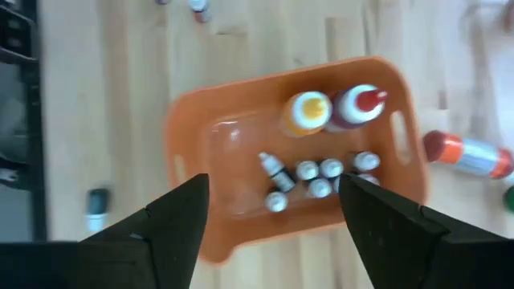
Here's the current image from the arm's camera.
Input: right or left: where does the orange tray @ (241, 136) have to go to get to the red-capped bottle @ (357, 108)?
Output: Right
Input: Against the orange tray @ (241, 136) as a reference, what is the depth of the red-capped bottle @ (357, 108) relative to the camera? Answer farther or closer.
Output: Closer
